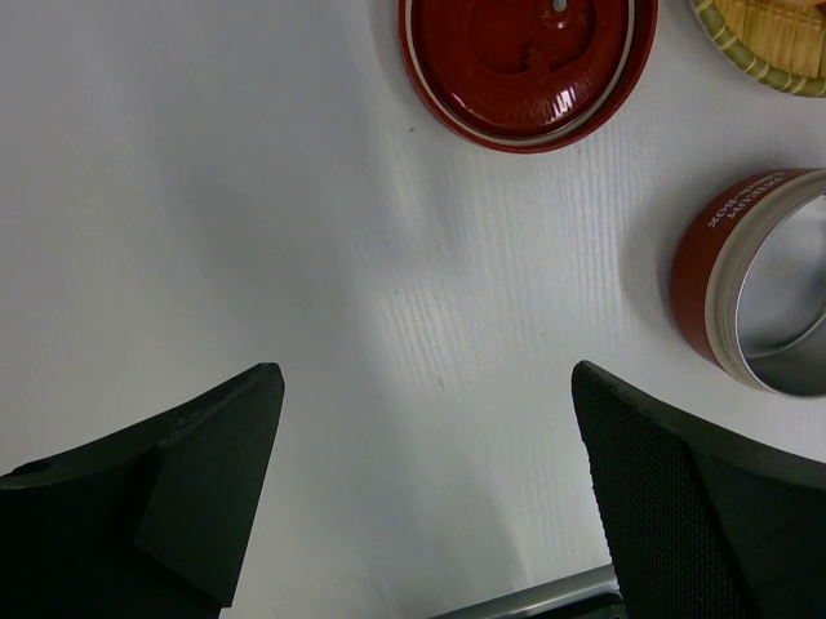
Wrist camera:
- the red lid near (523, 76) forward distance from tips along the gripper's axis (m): 0.15
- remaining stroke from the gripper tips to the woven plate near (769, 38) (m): 0.17
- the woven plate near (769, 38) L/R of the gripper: right
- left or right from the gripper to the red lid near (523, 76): right
